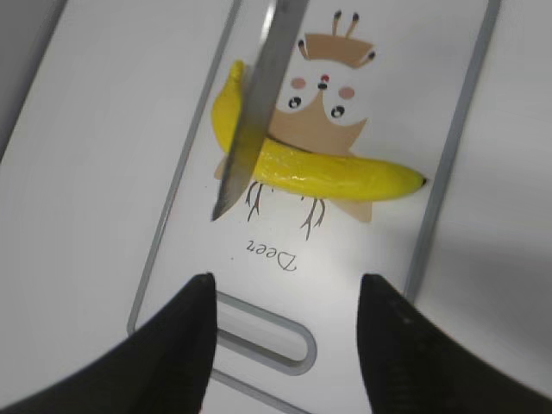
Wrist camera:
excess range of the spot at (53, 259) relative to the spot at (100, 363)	35.6 cm
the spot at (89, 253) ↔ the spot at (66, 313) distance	6.3 cm
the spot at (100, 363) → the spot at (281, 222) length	28.0 cm
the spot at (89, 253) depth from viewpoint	41.8 cm
